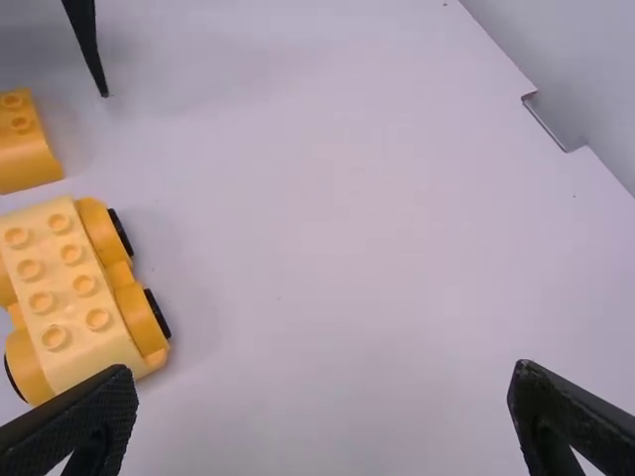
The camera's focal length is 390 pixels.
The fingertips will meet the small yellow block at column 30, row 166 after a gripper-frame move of 0.155 m left, 0.020 m up and 0.132 m forward.
